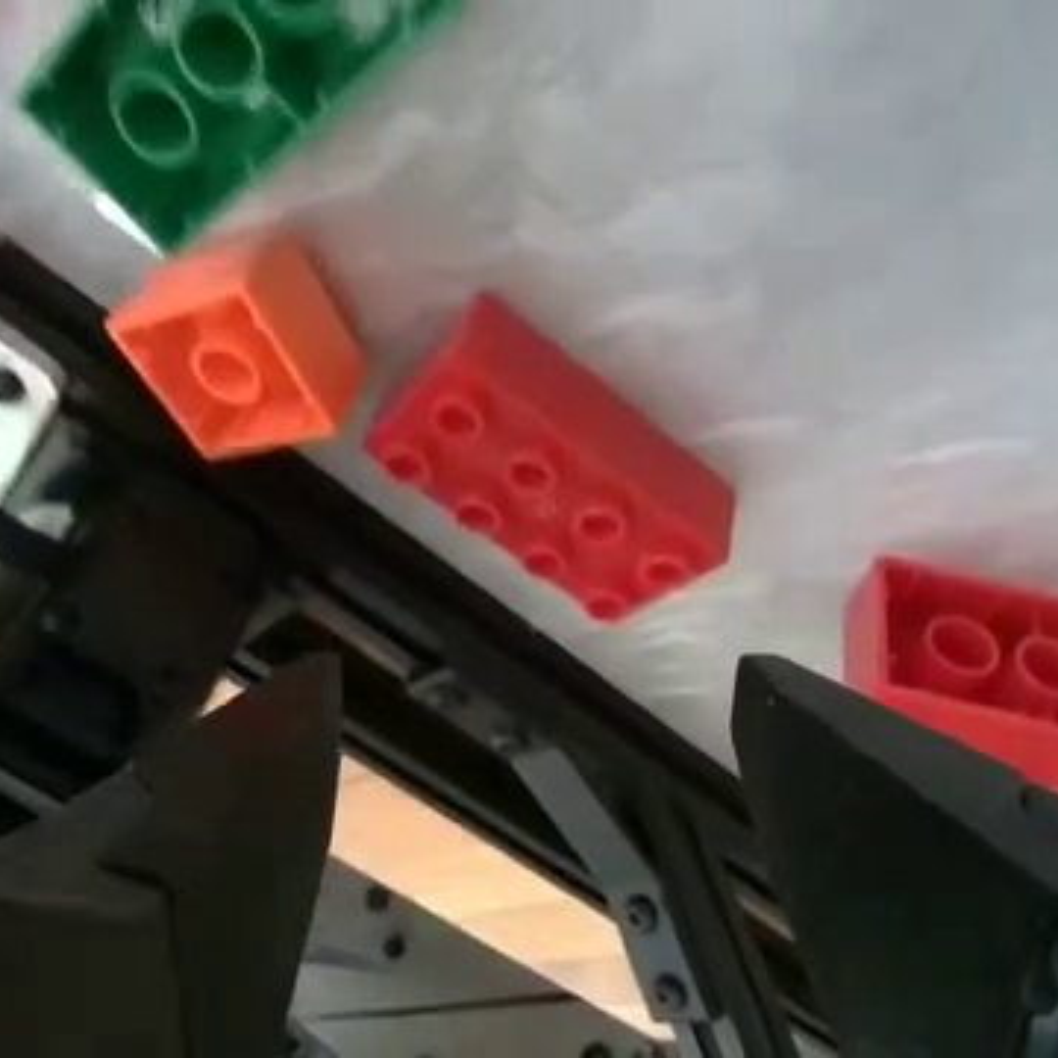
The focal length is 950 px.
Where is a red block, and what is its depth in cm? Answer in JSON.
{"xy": [509, 436], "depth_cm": 16.4}
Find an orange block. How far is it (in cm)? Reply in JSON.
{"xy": [233, 339], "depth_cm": 16.4}
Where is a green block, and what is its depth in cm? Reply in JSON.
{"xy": [183, 86], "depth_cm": 13.2}
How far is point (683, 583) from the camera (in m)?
0.178
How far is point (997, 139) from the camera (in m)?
0.127
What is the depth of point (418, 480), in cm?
17.5
